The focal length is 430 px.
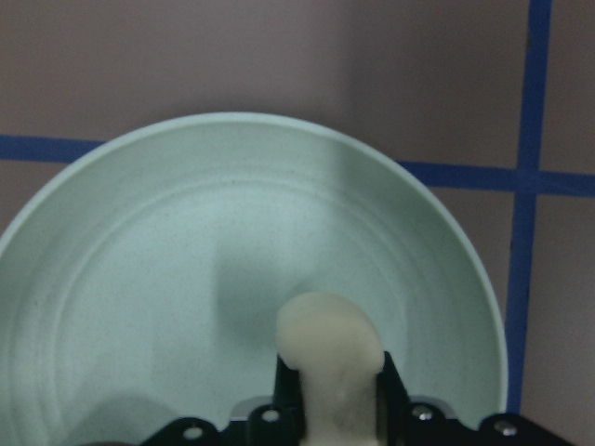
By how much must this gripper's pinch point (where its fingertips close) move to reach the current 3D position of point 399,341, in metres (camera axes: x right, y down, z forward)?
(0.029, -0.009, 0.019)

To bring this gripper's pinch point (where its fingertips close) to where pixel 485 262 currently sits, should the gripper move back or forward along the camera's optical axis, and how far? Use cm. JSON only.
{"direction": "forward", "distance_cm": 2.5}

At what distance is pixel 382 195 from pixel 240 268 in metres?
0.06

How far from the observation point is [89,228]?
0.534 feet

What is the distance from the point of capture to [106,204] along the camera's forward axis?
0.529 ft

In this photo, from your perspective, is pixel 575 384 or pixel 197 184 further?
pixel 575 384

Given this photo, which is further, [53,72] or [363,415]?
[53,72]

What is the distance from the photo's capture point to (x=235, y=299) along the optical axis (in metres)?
0.18

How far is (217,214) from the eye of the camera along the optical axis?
17.3 cm

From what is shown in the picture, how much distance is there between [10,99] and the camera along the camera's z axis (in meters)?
0.17

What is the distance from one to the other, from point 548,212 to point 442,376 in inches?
3.33

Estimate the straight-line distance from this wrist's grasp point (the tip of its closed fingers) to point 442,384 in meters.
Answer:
0.05

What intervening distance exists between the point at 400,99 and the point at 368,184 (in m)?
0.04

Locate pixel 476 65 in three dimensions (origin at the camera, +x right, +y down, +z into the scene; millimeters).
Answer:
(74, -66, 181)

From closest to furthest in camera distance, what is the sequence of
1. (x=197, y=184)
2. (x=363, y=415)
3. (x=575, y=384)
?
(x=363, y=415), (x=197, y=184), (x=575, y=384)

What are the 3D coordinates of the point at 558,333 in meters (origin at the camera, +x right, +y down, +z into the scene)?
(0.113, 0.049, 0.189)

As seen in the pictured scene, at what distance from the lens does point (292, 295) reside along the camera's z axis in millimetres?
177

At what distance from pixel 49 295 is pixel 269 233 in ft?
0.29

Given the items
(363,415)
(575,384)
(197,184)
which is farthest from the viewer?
(575,384)

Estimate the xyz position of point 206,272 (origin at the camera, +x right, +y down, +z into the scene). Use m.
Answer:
(-0.038, 0.020, 0.174)

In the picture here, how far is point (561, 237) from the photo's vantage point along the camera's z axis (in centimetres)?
18.7

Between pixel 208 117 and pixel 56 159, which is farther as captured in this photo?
pixel 56 159

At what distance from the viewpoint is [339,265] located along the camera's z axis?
177 mm

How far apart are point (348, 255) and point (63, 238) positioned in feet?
0.36

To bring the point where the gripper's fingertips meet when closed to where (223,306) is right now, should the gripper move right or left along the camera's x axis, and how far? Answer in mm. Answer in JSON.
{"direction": "left", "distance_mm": 44}

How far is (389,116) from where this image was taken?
0.589 ft

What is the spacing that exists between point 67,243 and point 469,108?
0.556 ft
